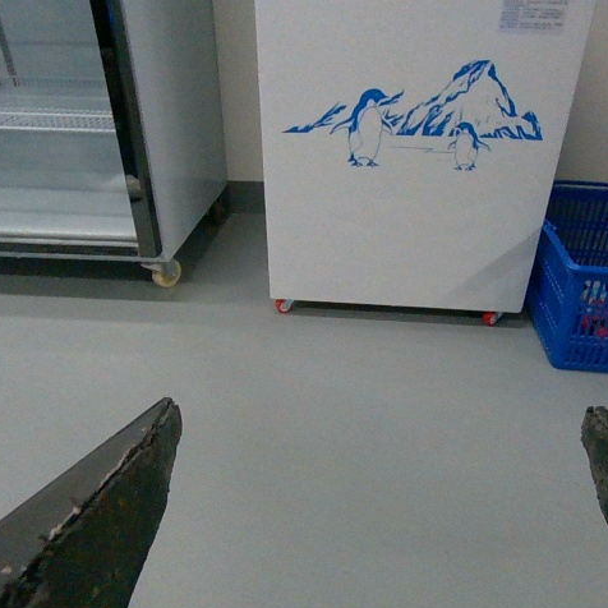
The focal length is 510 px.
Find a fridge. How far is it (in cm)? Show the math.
Position in the image: (415, 115)
Edge pixels: (263, 157), (557, 157)
Size in pixels = 557 - 263 = 294 px
Physical size: about 49.7 cm
Distance from the camera = focal length * physical size / size in pixels = 510 * 49.7 / 294 = 86.2 cm
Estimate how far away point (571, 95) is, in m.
0.795
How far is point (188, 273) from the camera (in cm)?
119.7
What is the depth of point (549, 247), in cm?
91.2
